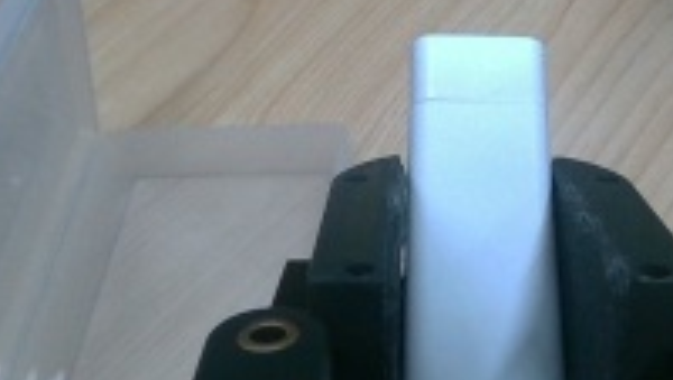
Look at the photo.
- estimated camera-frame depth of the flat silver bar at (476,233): 0.085 metres
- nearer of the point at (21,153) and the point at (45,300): The point at (21,153)
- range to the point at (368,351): 0.074 metres
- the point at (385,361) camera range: 0.074 metres
